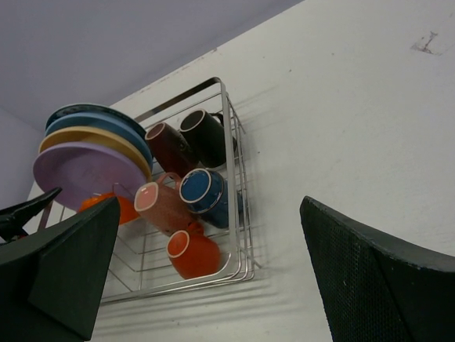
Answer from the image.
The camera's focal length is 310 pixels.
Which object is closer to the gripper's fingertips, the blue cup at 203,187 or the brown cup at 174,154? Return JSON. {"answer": "blue cup"}
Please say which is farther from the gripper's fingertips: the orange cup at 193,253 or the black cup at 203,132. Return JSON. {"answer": "black cup"}
